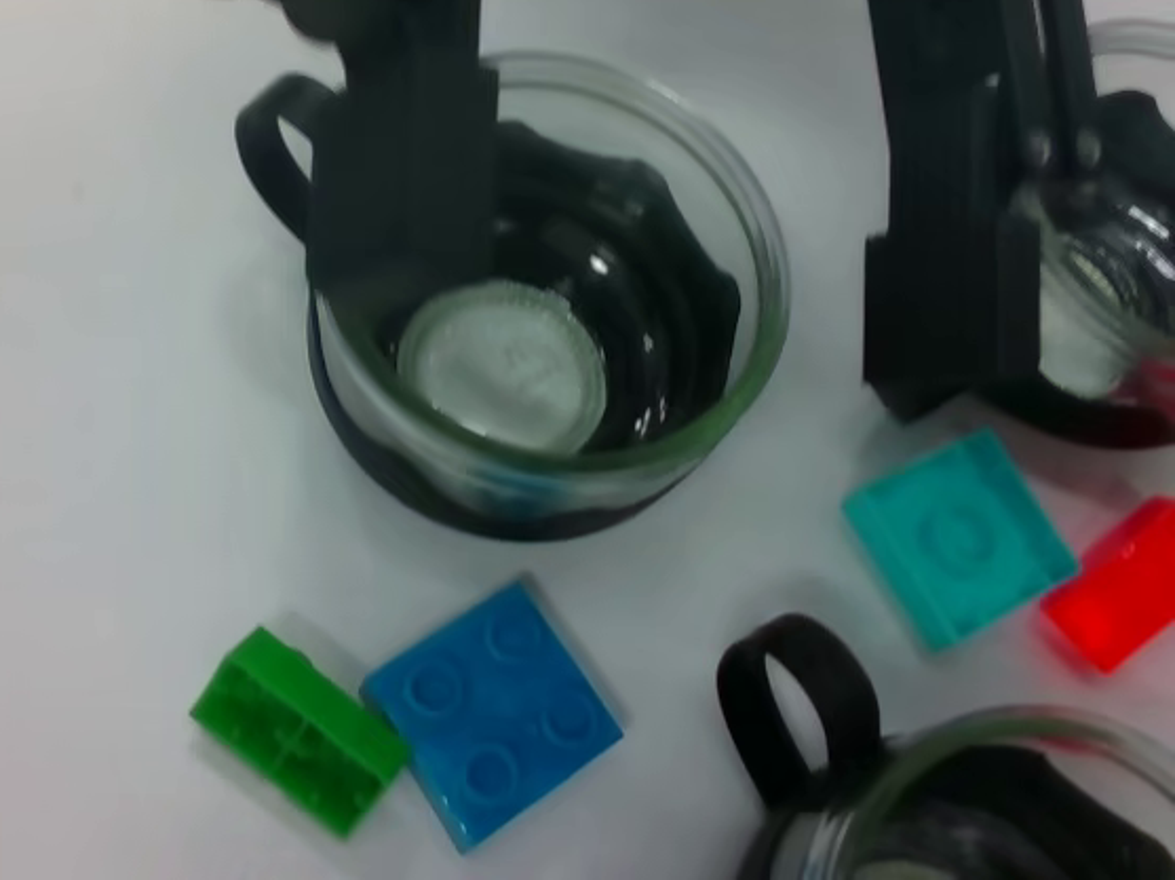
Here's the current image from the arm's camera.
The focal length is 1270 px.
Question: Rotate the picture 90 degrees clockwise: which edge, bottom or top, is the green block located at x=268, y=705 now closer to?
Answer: Top

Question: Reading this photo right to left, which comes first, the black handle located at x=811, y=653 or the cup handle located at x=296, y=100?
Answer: The black handle

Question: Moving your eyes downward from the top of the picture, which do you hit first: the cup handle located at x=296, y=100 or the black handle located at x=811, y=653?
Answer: The cup handle

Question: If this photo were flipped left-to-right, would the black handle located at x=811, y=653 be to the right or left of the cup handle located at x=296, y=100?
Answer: Left

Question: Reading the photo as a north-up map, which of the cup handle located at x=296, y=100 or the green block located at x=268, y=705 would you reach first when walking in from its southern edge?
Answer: The green block

